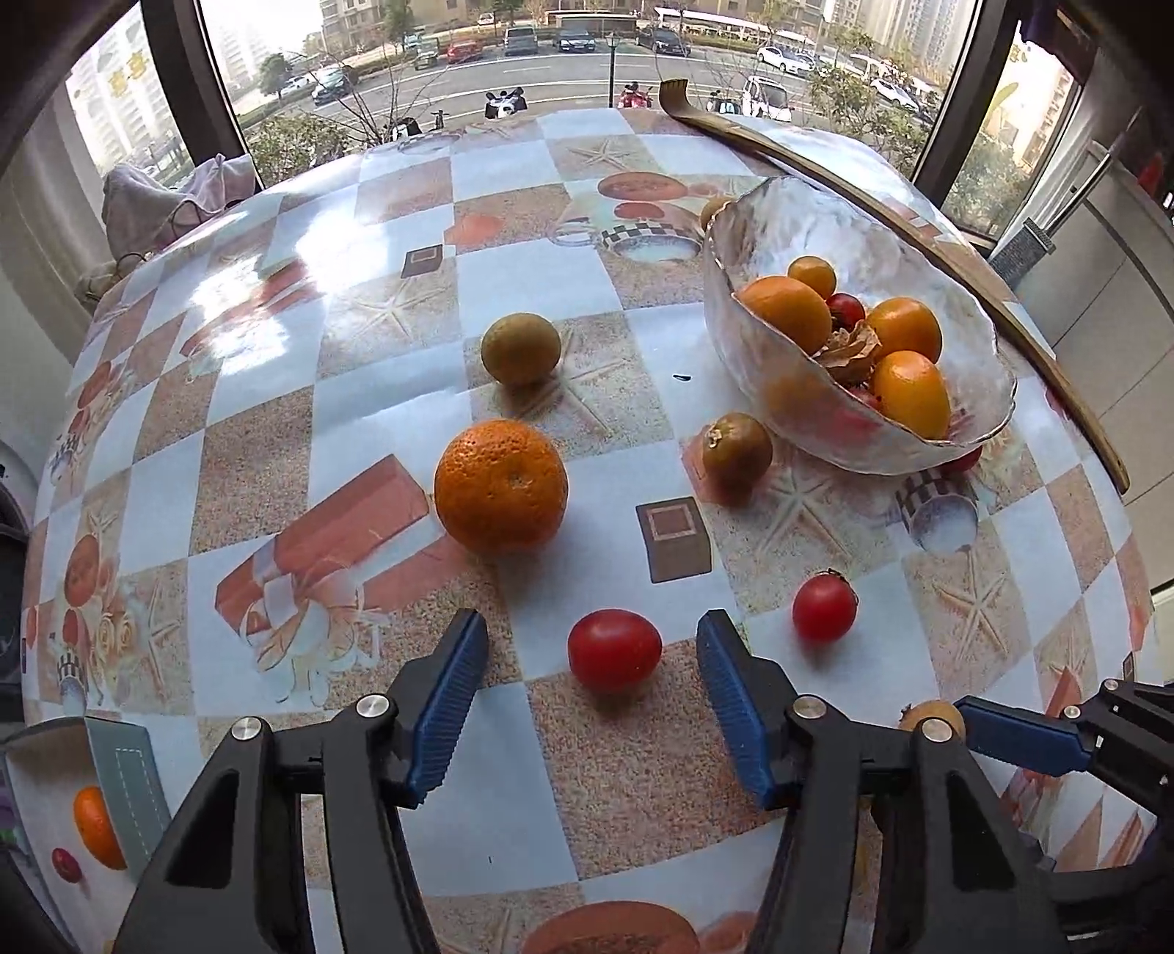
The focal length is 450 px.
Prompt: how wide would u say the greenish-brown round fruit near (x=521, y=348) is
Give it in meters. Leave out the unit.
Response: 0.028

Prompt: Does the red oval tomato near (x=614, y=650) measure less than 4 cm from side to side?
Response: yes

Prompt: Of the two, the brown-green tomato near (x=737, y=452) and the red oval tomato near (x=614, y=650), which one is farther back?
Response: brown-green tomato

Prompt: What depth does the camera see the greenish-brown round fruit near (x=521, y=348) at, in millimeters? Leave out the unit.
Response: 141

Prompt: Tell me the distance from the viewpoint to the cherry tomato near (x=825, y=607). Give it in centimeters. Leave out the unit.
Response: 11.2

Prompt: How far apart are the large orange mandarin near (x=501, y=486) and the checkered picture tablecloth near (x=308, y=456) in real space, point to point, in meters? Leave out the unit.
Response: 0.093

